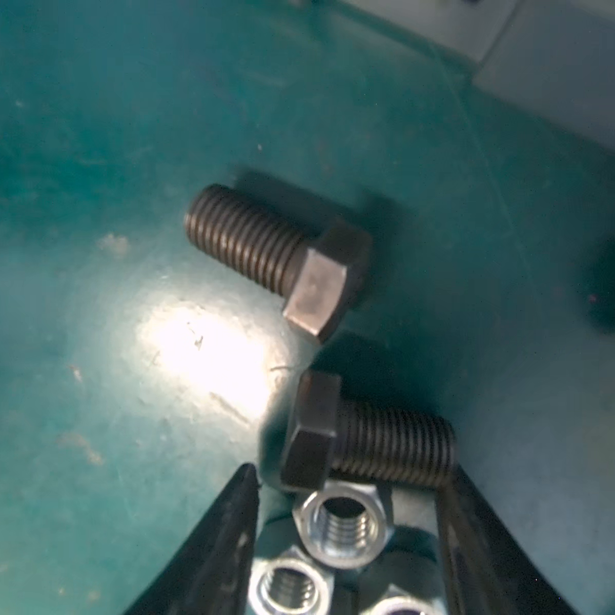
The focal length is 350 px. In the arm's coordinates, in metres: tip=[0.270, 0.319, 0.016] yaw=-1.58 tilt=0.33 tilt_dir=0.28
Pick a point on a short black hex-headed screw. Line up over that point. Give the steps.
Short black hex-headed screw: at (368, 434)
Where the gripper would land: (352, 492)
Offset right in the image: about 0.005 m
Offset up in the image: about 0.023 m
Image right, in the arm's axes = (cos(yaw), sin(yaw)) = (cos(-1.58), sin(-1.58)) = (-0.009, -1.000)
Image up, in the arm's axes = (-sin(yaw), cos(yaw)) = (1.000, -0.009)
Move = offset right * image right + offset up * image up = 0.005 * (-0.009, -1.000) + 0.023 * (1.000, -0.009) = (0.023, -0.005) m
New position = tip + move = (0.270, 0.319) + (0.023, -0.005) = (0.293, 0.314) m
Distance to move = sqrt(0.023^2 + (-0.005)^2) = 0.024 m
Lined up before the move (within 0.02 m)? 0.024 >= 0.02, so no
